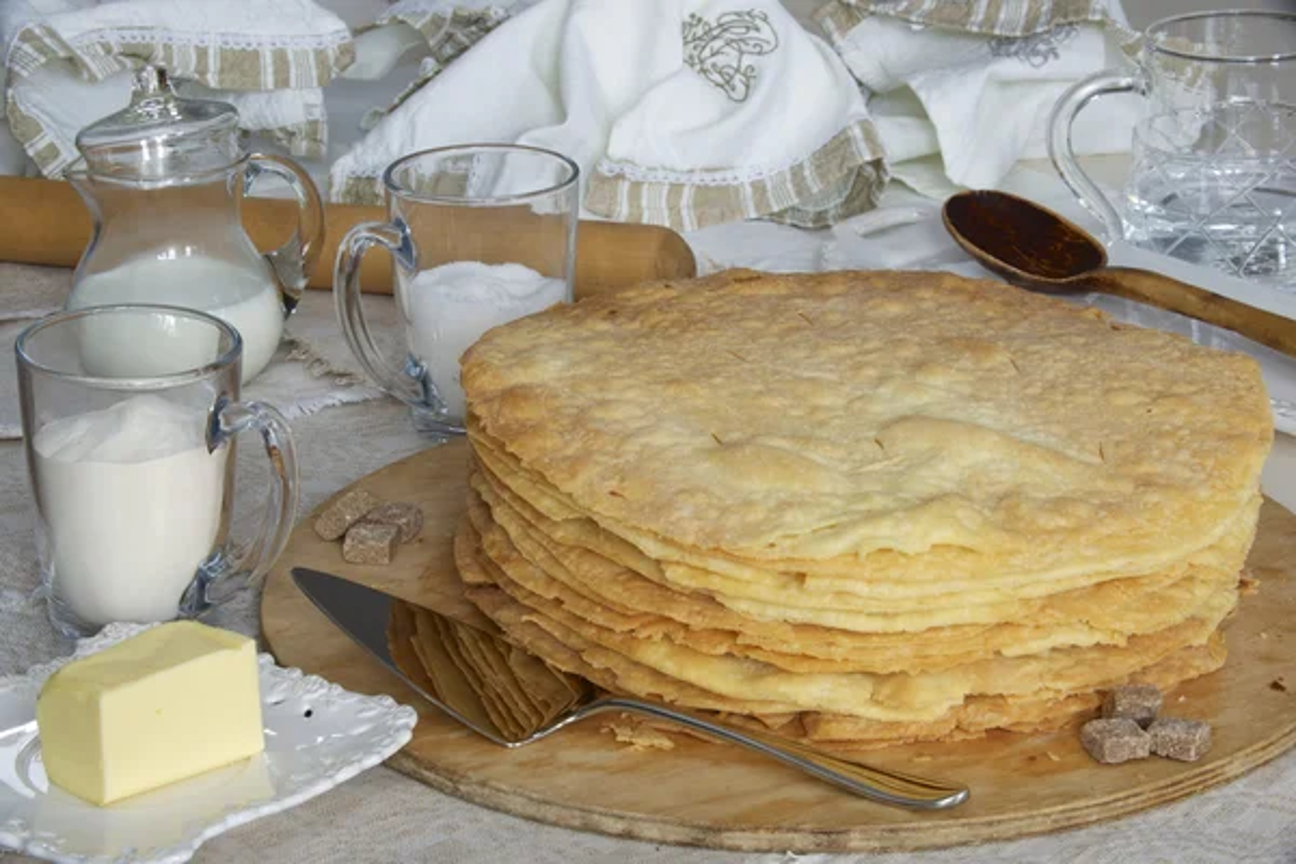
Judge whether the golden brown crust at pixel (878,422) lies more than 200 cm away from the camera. nope
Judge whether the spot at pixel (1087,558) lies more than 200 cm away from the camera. nope
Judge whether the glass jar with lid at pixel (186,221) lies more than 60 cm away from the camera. yep
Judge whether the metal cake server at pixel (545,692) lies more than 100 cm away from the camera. nope
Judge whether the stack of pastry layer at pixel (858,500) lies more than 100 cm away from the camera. nope
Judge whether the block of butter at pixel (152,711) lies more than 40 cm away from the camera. yep
